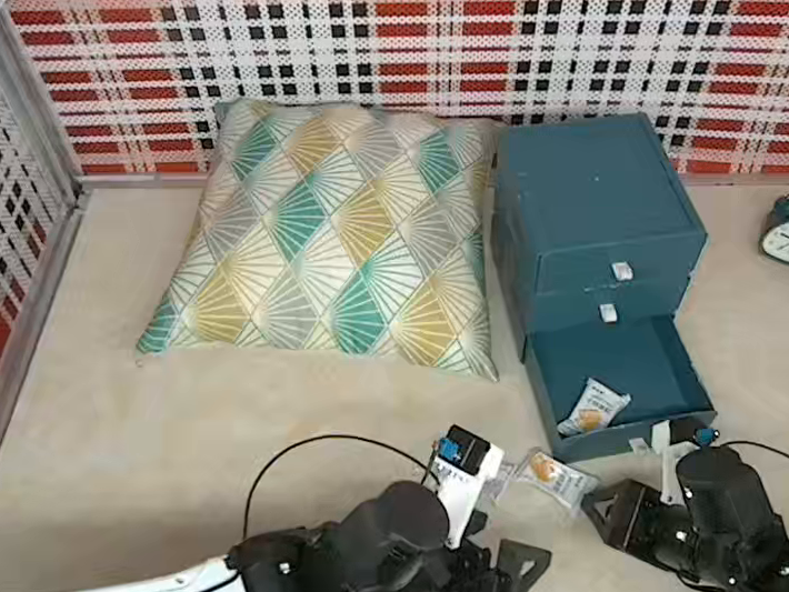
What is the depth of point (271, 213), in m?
0.98
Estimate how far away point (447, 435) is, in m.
0.69
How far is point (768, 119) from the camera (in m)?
1.22
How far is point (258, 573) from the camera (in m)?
0.57
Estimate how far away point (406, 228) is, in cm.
98.1
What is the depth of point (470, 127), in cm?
113.4
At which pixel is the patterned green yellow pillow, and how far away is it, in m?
(328, 230), 0.962 m
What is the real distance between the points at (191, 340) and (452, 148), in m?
0.42
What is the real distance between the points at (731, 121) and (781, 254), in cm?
23.5
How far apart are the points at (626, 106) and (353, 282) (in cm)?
53.8
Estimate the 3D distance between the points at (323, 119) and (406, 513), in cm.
62.9
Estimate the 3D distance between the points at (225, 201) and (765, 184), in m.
0.82
